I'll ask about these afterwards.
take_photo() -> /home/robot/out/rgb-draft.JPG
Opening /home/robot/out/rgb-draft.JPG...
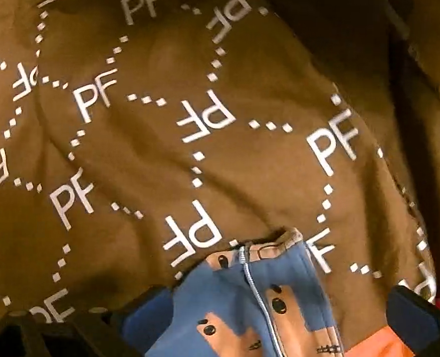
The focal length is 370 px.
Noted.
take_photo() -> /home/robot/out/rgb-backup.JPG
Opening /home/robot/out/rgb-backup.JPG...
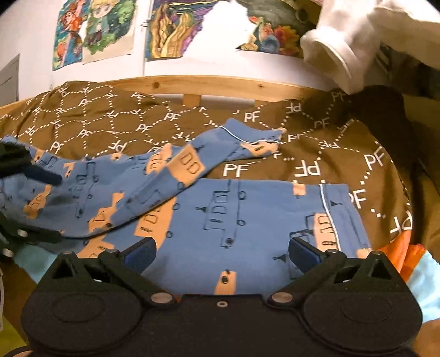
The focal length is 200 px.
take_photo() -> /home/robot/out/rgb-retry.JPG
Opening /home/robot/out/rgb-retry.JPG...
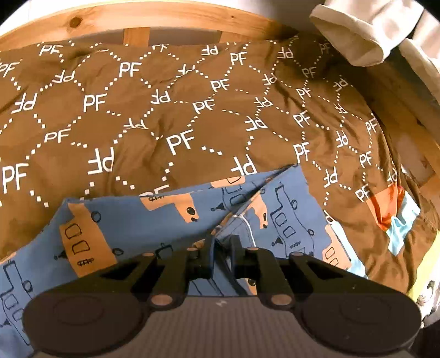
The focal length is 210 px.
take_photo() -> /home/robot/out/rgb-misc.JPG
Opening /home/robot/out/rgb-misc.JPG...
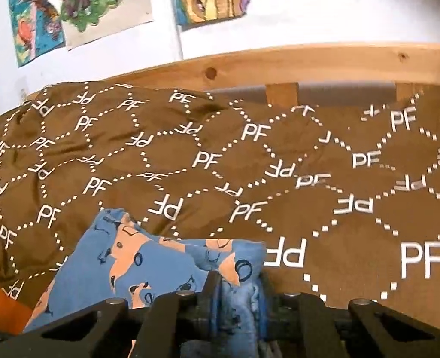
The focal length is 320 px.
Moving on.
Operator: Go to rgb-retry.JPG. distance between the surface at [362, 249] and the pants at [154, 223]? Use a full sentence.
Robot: The distance separating the surface at [362, 249] and the pants at [154, 223] is roughly 28.8cm.
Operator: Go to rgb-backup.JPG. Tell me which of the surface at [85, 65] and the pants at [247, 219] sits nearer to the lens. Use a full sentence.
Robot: Of the two, the surface at [85, 65] and the pants at [247, 219], the one nearest the camera is the pants at [247, 219].
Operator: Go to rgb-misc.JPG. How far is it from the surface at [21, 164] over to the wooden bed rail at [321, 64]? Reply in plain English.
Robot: Straight-line distance, the surface at [21, 164] to the wooden bed rail at [321, 64]: 43.9cm.
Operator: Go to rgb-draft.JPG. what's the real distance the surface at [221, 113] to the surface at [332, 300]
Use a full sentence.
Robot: The distance from the surface at [221, 113] to the surface at [332, 300] is 13.0cm.
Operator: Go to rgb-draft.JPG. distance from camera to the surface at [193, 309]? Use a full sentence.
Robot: Along the camera's viewing axis, the surface at [193, 309] is 19.9cm out.
